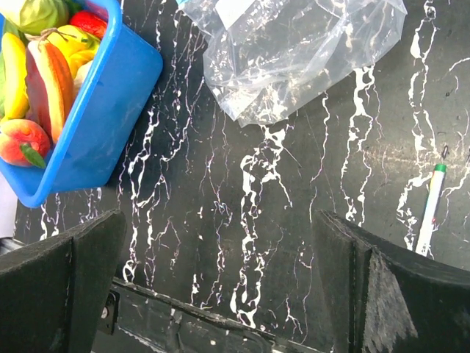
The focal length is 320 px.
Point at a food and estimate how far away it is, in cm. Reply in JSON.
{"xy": [21, 141], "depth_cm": 47.1}
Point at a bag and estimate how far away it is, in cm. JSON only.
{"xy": [290, 44], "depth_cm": 39.8}
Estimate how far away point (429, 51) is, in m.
0.320
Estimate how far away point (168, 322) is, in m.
0.466
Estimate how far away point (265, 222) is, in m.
0.398
